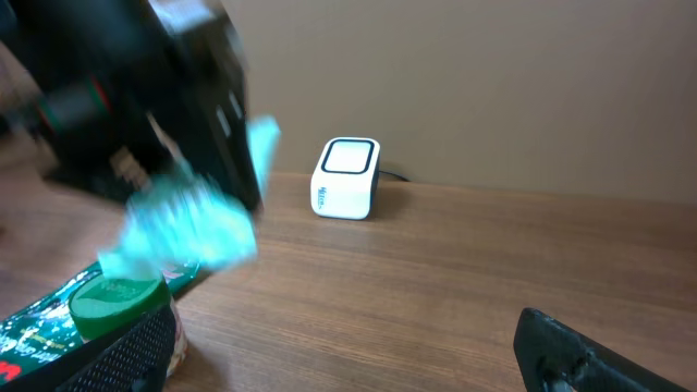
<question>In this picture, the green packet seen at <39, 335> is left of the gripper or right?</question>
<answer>left</answer>
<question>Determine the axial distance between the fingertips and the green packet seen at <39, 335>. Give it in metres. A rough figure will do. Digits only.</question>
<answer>0.16</answer>
